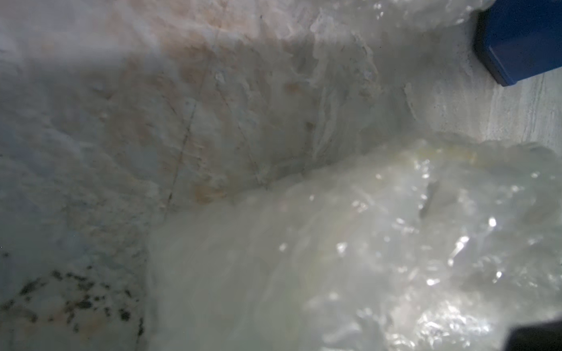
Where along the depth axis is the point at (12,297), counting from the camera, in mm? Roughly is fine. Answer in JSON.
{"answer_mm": 81}
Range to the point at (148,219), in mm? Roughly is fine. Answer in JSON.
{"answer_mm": 96}
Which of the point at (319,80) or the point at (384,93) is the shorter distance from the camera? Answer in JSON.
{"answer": "point at (319,80)"}
